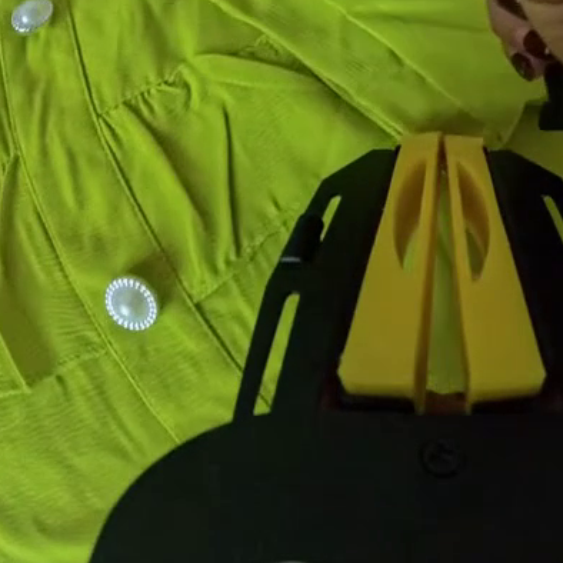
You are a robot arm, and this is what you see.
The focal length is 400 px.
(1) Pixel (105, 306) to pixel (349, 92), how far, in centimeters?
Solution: 18.4 cm
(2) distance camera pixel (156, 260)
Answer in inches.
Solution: 8.8 in
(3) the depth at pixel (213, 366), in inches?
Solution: 8.8 in
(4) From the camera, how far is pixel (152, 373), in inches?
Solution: 8.7 in
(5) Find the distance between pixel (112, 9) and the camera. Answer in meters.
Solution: 0.217 m
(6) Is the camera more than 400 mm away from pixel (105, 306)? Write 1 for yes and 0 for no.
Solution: 0
